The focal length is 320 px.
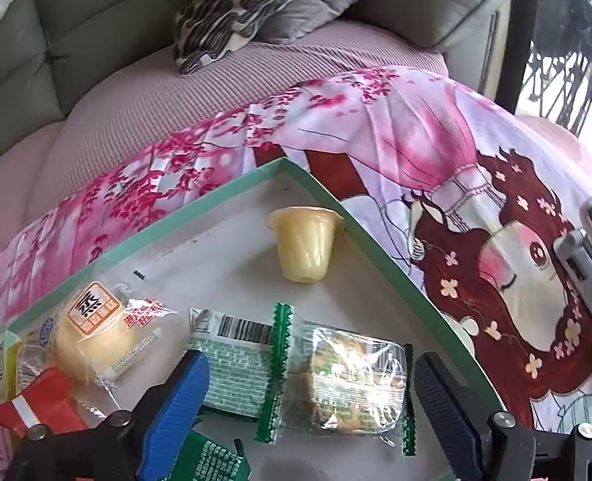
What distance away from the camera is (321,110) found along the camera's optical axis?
323mm

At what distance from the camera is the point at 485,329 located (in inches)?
6.18

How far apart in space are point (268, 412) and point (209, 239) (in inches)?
5.52

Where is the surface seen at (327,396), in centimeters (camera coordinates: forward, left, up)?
(12.2, -1.3, -6.5)

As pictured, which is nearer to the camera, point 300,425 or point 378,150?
point 300,425

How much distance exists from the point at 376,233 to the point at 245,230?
0.094 m

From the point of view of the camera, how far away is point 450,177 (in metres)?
0.234

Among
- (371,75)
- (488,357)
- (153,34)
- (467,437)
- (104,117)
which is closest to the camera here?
(467,437)

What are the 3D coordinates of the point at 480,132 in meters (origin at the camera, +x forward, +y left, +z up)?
(0.266, -0.182, 0.113)

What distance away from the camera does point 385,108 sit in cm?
31.0

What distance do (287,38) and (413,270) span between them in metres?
0.449

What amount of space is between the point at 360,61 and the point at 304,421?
1.585 feet

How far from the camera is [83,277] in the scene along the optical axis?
205 millimetres

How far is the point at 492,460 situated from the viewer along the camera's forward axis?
52mm

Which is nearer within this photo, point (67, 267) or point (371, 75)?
point (67, 267)

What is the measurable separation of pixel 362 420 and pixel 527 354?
0.111 m

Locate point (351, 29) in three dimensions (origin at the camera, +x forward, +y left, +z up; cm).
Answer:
(48.4, -9.6, 39.0)

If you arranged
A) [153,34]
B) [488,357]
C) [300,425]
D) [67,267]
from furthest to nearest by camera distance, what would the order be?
[153,34]
[67,267]
[488,357]
[300,425]

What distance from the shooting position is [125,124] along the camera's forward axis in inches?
15.62

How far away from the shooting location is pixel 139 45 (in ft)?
2.160

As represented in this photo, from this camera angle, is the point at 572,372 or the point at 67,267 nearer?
the point at 572,372

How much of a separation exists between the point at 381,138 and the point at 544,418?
0.259m

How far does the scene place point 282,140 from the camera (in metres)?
0.300
